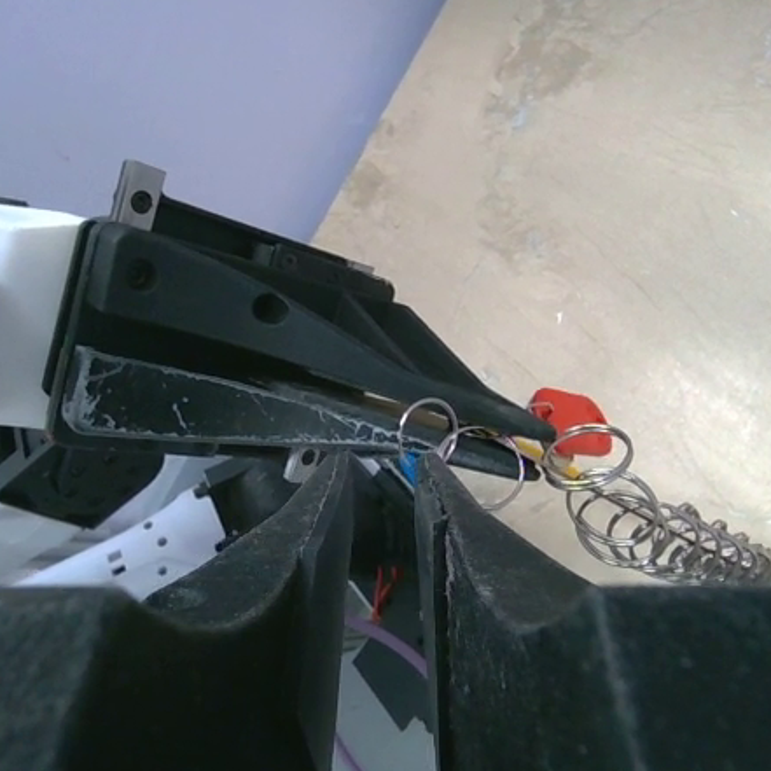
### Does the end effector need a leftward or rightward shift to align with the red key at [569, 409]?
Right.

